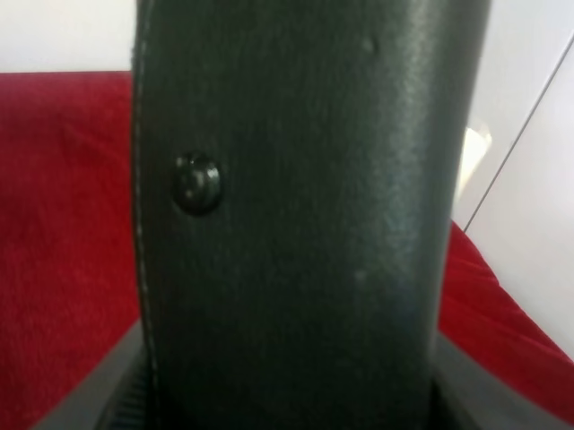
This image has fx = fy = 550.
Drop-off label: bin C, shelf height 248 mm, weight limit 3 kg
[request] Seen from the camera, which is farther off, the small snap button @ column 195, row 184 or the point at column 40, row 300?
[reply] The farther one is the point at column 40, row 300.
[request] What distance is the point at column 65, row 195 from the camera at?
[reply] Close to 0.388 m.
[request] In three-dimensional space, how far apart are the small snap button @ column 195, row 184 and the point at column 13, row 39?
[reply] They're about 0.452 m apart.
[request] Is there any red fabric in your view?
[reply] Yes, there is red fabric in view.
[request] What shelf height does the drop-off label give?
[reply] 248 mm
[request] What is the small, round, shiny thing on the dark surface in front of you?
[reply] It looks like a snap button or stud.
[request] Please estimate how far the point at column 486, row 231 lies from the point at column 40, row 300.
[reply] It comes to 0.362 m.
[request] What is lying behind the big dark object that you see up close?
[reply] A red cloth
